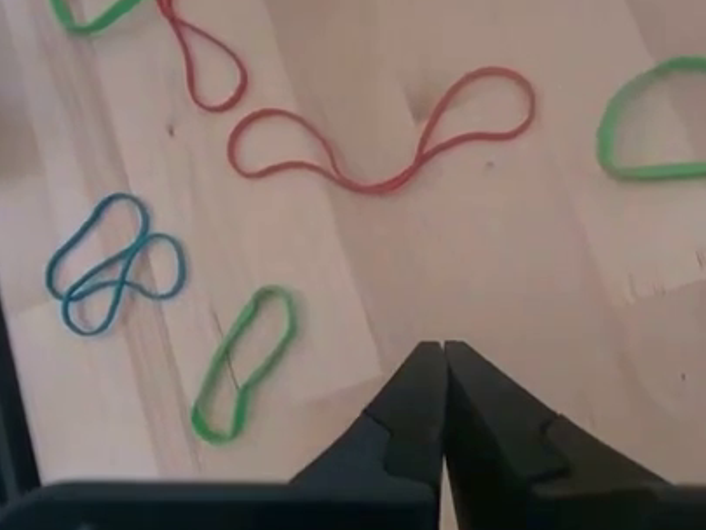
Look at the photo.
* **measured depth of the spot at x=626, y=396:** 20.3 cm
* **the spot at x=178, y=14 camera distance:** 28.2 cm
* **dist the spot at x=178, y=14 to the spot at x=626, y=396:** 26.4 cm
* **range to the spot at x=108, y=42:** 29.4 cm
